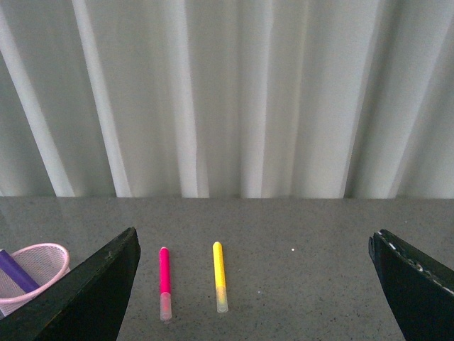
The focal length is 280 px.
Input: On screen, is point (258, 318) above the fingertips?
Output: No.
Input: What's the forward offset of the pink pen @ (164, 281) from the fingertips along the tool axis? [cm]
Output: 21.8
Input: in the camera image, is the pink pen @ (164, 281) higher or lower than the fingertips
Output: Lower.
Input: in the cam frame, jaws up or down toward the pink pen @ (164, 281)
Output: down
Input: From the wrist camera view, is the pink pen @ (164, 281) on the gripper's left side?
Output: Yes.
